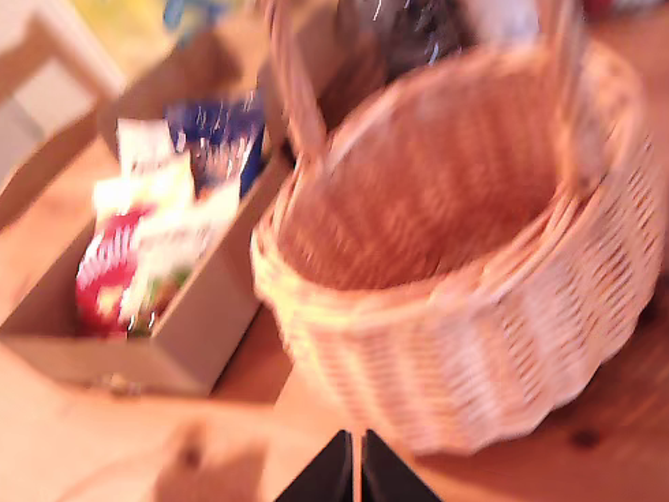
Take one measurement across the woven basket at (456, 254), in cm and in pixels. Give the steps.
True span ~ 20.2 cm
Edge pixels: (262, 220), (664, 222)
Span in the image = sqrt((664 - 262)**2 + (222 - 220)**2) = 402 px
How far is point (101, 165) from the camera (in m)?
0.882
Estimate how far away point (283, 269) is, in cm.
30.1
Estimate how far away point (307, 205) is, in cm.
35.2
